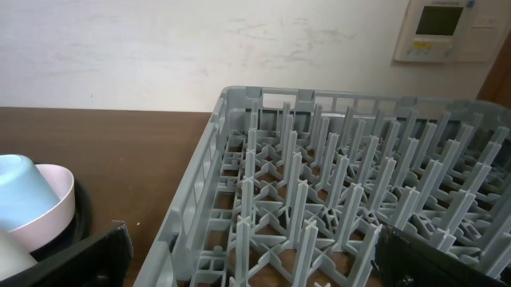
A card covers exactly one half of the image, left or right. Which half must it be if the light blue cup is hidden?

Left.

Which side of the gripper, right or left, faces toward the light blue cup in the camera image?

Left.

